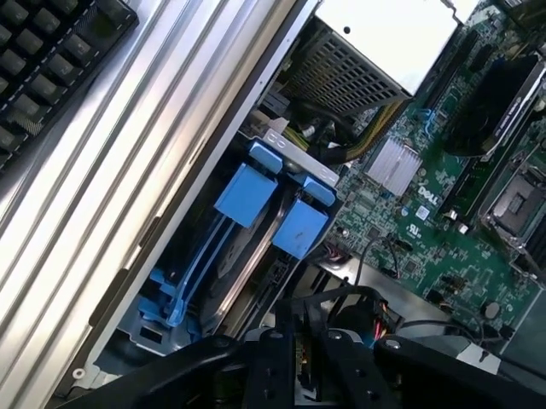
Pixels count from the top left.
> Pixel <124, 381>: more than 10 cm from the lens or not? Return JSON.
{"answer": false}
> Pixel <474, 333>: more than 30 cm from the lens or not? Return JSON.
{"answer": true}
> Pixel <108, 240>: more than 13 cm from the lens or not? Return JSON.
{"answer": true}
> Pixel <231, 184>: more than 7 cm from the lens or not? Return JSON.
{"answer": true}
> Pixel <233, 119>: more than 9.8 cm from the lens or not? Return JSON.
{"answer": true}
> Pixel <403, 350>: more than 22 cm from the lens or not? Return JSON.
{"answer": false}
